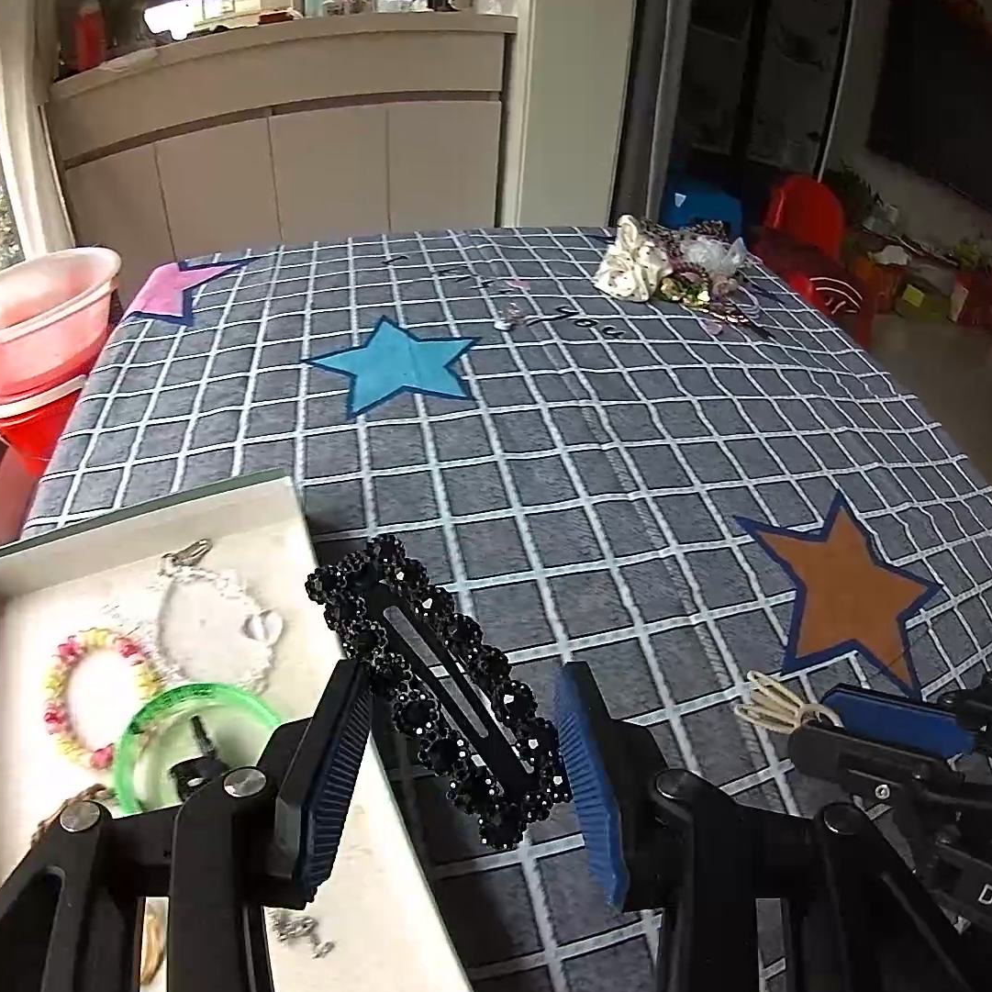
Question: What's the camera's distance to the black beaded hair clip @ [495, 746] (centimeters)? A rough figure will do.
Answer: Roughly 11 centimeters from the viewpoint.

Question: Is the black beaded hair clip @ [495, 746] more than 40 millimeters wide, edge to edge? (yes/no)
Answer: No

